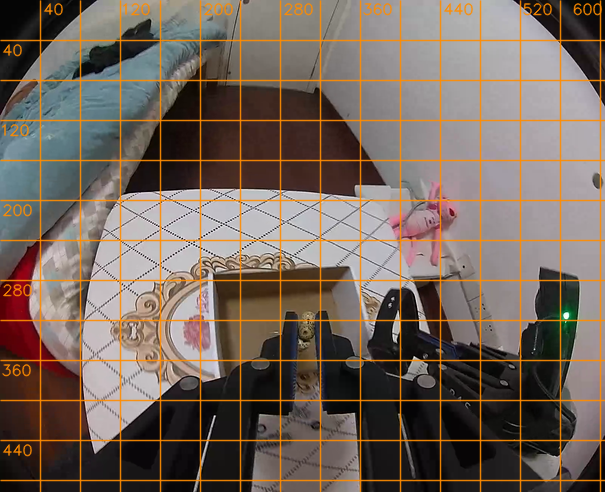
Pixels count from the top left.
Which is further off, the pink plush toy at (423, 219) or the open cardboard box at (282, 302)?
pink plush toy
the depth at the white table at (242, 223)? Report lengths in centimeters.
37.1
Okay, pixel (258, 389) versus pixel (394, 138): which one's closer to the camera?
pixel (258, 389)
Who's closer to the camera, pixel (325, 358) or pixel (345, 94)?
pixel (325, 358)
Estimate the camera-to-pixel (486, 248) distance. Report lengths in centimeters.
63.7
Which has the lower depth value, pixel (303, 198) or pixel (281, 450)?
pixel (281, 450)
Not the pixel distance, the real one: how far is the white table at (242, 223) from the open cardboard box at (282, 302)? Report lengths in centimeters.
14.9
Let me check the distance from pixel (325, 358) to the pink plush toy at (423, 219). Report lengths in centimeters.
84.7
